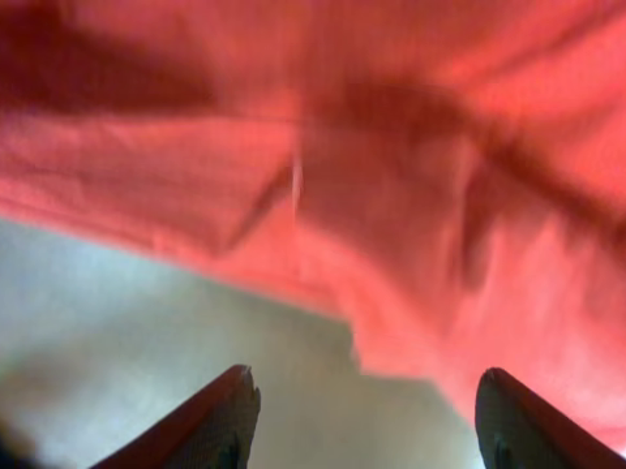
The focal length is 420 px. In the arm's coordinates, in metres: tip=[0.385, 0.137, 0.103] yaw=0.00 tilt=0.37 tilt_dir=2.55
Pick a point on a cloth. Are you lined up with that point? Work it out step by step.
Cloth: pixel (477, 173)
Where the gripper would land: (440, 258)
Offset right in the picture ≈ 0.015 m
Offset up in the picture ≈ 0.040 m
Picture right, in the arm's axes = (cos(yaw), sin(yaw)) = (cos(0.00), sin(0.00)) = (1.000, 0.000)
Picture up, in the arm's axes = (-sin(yaw), cos(yaw)) = (0.000, 1.000)
Move = offset right × picture right + offset up × picture up = 0.015 × (1.000, 0.000) + 0.040 × (0.000, 1.000) = (0.015, 0.040) m
Goal = tip + move = (0.385, 0.137) + (0.015, 0.040) = (0.400, 0.177) m
Length of the move = √(0.015² + 0.040²) = 0.043 m
Lined up (within 0.02 m)? 0.043 ≥ 0.02, so no
